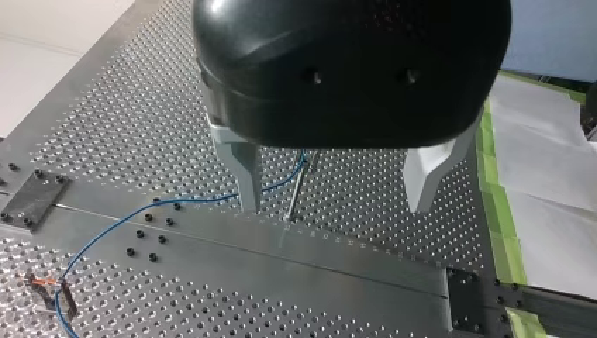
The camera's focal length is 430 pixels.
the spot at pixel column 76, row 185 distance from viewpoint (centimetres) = 62.7
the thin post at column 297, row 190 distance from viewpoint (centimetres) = 62.9
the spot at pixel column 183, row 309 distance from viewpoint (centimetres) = 53.5
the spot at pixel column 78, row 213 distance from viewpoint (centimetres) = 59.6
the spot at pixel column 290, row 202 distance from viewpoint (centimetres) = 64.2
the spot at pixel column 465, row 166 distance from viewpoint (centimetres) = 82.7
